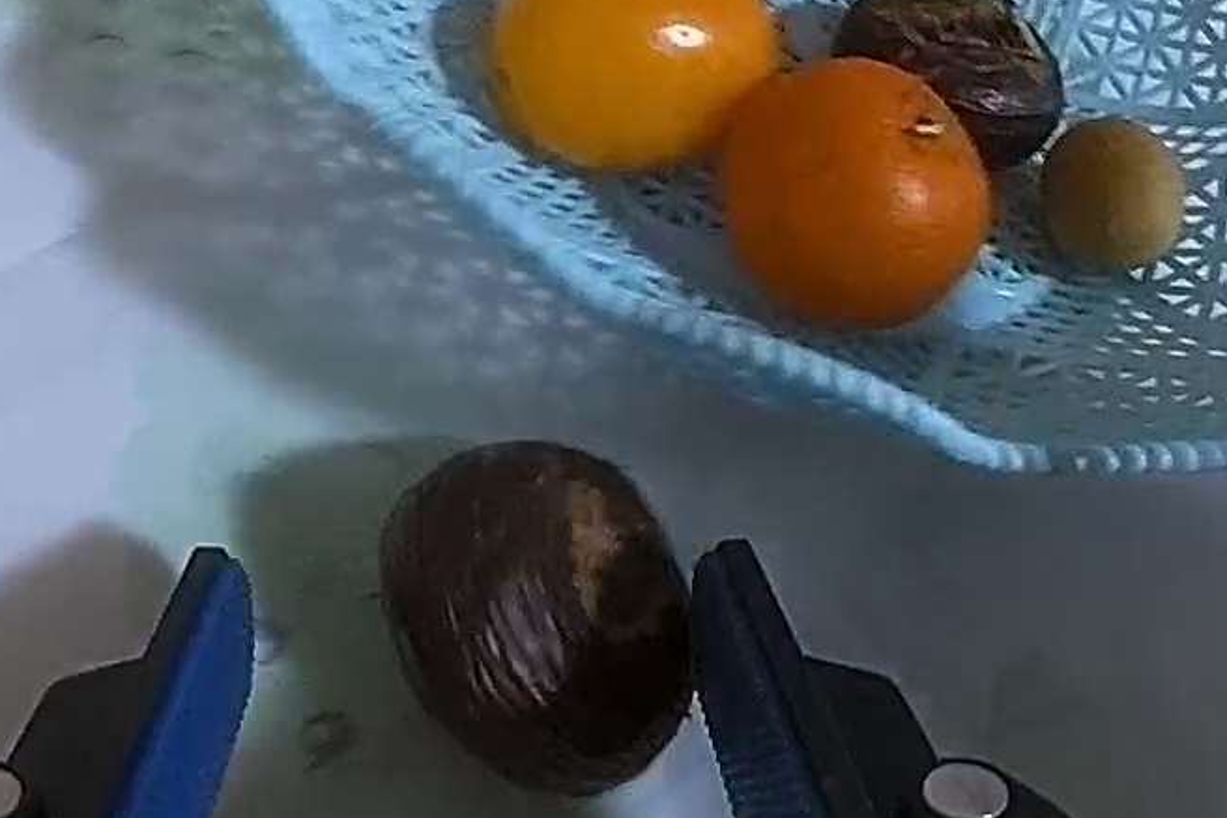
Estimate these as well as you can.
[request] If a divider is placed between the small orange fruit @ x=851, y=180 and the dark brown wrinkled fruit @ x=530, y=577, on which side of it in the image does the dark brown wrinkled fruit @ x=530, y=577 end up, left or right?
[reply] Left.
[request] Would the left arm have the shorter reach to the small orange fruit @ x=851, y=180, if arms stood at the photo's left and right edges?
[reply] No.
